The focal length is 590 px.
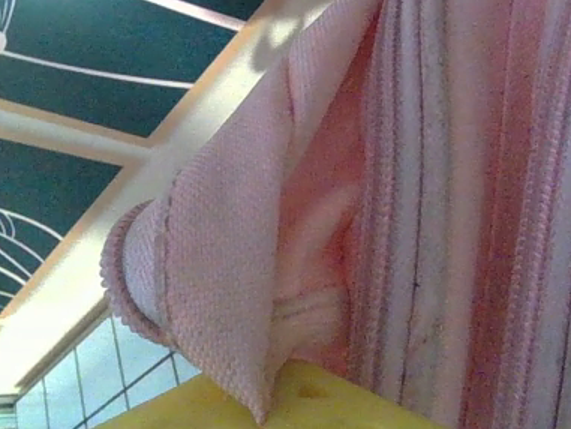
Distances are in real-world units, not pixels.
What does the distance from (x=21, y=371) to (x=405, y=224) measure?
0.898m

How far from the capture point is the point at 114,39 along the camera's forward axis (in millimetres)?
434

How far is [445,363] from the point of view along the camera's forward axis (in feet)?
0.374

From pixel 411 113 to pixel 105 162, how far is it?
1.554ft

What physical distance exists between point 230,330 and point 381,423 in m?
0.022

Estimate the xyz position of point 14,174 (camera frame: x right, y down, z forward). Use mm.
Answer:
(-245, -36, 519)

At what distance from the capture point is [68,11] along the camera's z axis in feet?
1.310

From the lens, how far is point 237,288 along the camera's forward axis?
0.273ft

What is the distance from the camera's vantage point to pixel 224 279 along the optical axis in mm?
83

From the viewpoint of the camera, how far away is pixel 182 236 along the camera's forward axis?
0.084 m

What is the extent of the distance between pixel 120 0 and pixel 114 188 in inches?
8.81

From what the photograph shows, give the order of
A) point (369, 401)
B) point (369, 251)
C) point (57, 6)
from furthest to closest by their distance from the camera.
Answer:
1. point (57, 6)
2. point (369, 251)
3. point (369, 401)

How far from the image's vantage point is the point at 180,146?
565 mm

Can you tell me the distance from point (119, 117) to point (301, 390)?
1.509 ft

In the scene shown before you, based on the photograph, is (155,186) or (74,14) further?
(155,186)

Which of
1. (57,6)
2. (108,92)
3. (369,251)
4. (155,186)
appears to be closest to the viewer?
(369,251)

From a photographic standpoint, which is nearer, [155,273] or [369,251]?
[155,273]

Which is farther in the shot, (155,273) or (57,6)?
(57,6)

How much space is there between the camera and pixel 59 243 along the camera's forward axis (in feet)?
2.076

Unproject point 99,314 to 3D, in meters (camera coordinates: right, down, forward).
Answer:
(-0.242, 0.129, 0.766)

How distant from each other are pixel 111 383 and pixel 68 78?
1.372ft

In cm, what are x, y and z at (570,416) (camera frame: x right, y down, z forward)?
(5.3, 3.7, 11.5)

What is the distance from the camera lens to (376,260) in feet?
0.370
